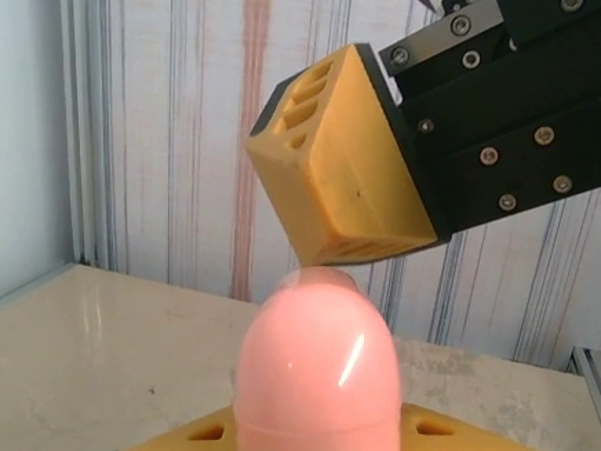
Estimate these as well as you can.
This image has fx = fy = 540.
- What's the range from the camera to the case seen at 317,375? Answer in a sentence.
- Along the camera's viewing axis, the case seen at 317,375 is 6.1cm out.
- How far off is the spot at 499,40 from whoever took this picture? Answer in a sentence.
- In this image, the depth of the spot at 499,40 is roughly 15.3cm.
- How far is the spot at 364,111 from where the picture was taken? Answer in a sentence.
- Seen from the camera, the spot at 364,111 lies at a depth of 13.4cm.
- If I'm looking through this camera, how far away is the spot at 17,87? Answer in a sentence.
- The spot at 17,87 appears at a camera distance of 75.1cm.
- i need the depth for the spot at 97,156
Answer in a sentence.
- The spot at 97,156 has a depth from the camera of 81.4cm.
- Camera-to-spot at 259,72 range? Answer in a sentence.
- The picture puts the spot at 259,72 at a depth of 71.7cm.
- Can you measure the case seen at 317,375 to the spot at 241,328? Answer in a sentence.
- The 3D distance between the case seen at 317,375 and the spot at 241,328 comes to 62.9cm.
